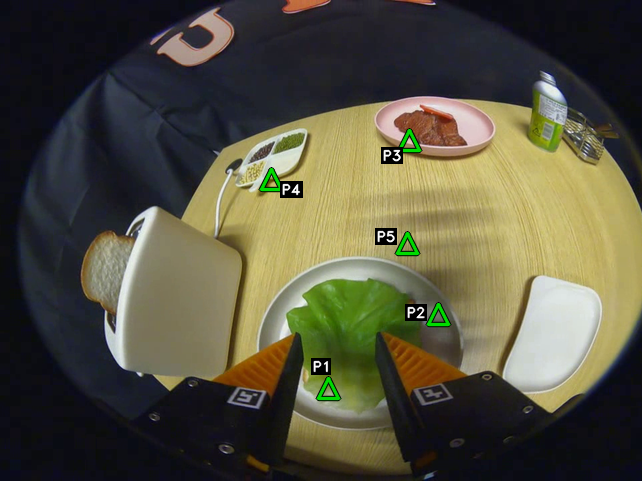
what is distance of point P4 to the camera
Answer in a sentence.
I'd say 40.2cm.

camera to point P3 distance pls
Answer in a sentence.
Point P3 sits about 29.6cm away.

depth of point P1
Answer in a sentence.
The camera is 15.9cm from point P1.

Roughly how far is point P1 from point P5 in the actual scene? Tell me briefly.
About 19.1cm, straight-line.

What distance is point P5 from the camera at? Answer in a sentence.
It's roughly 22.8cm from the lens.

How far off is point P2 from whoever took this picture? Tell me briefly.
Estimated at 16.1cm.

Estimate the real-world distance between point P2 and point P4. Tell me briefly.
Roughly 37.5cm.

